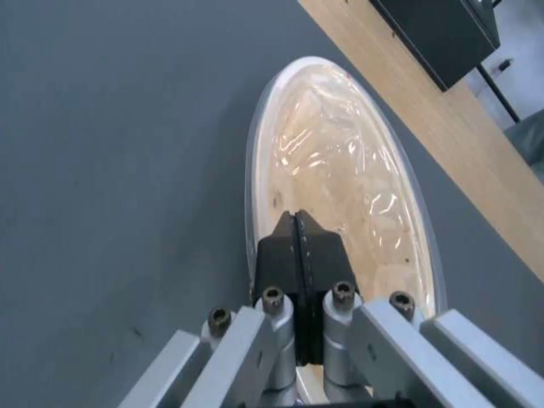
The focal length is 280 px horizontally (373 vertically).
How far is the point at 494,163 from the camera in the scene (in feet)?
1.758

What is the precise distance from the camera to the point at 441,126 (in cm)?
46.1

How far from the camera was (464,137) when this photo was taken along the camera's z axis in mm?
497

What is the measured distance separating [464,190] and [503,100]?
2343mm

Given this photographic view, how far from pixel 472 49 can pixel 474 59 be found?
0.60 inches

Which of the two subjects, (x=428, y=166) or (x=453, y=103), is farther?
(x=453, y=103)

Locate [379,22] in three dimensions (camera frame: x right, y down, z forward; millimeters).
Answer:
(172, -231, 453)

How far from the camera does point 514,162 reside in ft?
1.947

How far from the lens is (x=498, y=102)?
221.9cm

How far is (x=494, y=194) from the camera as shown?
19.37 inches

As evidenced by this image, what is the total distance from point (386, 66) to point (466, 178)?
195mm

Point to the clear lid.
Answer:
[339, 187]

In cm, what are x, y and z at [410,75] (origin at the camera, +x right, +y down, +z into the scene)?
(22.3, -16.6, 45.6)

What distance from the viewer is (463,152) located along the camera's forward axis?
0.474 meters

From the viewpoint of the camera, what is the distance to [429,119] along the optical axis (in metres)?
0.446

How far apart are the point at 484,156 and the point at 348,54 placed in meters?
0.335
